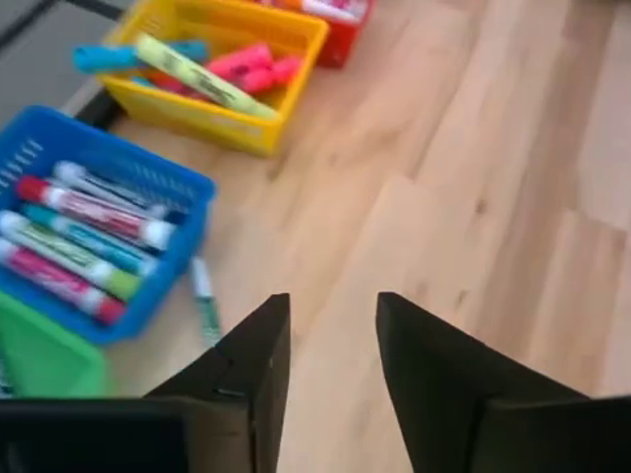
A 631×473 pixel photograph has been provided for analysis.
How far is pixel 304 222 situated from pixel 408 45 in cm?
21.6

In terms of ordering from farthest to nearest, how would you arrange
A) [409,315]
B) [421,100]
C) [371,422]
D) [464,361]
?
[421,100] → [371,422] → [409,315] → [464,361]

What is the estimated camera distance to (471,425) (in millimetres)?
63

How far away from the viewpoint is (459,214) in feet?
1.055

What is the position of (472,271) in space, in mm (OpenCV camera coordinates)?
(109, 24, 301)

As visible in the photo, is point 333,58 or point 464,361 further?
point 333,58

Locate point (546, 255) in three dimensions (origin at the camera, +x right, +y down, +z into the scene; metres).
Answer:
(0.164, 0.014, 0.308)

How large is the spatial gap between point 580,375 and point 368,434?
0.457ft

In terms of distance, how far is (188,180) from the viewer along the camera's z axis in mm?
267

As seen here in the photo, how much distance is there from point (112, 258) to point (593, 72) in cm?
43.7

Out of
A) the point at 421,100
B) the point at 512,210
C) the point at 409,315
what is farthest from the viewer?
the point at 421,100

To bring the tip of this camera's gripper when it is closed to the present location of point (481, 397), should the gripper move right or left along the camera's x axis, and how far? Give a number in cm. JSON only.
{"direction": "right", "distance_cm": 1.8}

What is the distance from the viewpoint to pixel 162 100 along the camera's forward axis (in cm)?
30.1

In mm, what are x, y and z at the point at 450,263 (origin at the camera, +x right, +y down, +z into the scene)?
(95, 19, 304)

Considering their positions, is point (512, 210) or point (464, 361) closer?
point (464, 361)

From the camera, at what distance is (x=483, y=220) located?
320mm

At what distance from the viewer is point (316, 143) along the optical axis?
1.147 ft

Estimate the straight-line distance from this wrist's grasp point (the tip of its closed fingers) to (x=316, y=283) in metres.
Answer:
0.185

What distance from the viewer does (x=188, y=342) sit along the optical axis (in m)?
0.272

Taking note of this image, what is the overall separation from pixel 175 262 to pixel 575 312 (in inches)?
10.35

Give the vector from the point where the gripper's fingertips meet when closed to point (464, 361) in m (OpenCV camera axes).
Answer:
(0.019, 0.000, -0.040)

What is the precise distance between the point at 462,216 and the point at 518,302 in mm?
73

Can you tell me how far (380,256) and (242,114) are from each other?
0.138 meters

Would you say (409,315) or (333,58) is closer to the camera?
(409,315)

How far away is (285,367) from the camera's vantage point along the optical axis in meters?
0.091

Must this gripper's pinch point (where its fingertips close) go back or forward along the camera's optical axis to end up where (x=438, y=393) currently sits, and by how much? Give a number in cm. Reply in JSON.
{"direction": "back", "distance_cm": 3.7}

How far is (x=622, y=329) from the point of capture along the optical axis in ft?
0.935
